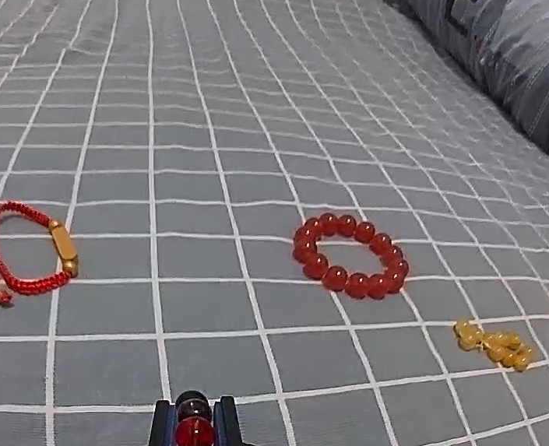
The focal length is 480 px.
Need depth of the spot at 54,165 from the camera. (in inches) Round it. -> Maybe 12 in.
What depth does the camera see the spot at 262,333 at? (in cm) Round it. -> 23 cm.
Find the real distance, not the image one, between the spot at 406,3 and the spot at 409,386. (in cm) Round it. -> They're about 97 cm apart.
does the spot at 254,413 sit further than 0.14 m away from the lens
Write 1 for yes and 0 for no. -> 1
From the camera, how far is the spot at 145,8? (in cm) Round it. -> It's about 68 cm away.
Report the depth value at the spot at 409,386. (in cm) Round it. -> Looks like 23 cm.
